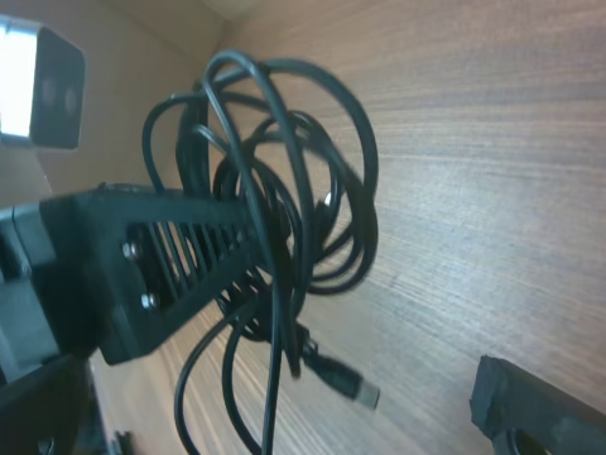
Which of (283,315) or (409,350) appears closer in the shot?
(283,315)

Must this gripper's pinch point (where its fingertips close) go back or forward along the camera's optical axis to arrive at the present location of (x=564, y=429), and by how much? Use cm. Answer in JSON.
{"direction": "back", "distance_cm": 2.5}

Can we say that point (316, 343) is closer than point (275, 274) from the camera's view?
No

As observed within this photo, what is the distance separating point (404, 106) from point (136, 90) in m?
0.654

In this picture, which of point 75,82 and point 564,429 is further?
point 75,82

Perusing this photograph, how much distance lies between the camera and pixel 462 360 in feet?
0.826

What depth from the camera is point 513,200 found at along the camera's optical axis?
0.263 meters

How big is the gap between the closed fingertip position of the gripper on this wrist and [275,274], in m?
0.070

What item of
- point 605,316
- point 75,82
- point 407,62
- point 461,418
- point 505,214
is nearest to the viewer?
point 75,82

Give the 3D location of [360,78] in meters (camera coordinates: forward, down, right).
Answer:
(0.435, -0.157, 0.060)

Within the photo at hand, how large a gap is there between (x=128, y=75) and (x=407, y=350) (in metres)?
0.786

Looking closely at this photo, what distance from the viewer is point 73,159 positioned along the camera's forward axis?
31.15 inches

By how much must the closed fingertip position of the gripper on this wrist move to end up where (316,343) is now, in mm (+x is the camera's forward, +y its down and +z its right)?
(251, 63, 15)

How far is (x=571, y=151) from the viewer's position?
246 millimetres

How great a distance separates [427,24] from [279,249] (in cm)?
31.7

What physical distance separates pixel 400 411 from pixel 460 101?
0.760ft

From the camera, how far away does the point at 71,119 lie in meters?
0.163

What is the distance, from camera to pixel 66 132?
0.525 ft

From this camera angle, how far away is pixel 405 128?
358 mm

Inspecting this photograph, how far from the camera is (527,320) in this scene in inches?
9.17

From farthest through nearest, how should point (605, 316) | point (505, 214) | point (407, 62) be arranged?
1. point (407, 62)
2. point (505, 214)
3. point (605, 316)

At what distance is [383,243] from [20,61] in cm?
26.4

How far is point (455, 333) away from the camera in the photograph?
0.262 meters

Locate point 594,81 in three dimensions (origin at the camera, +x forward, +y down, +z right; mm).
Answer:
(250, -87, 174)

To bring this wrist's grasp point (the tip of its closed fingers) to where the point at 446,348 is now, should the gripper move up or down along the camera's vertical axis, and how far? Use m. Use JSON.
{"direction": "down", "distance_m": 0.042}

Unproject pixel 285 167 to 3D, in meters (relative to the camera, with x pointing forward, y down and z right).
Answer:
(0.488, -0.071, -0.021)

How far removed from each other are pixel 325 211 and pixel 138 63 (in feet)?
2.627
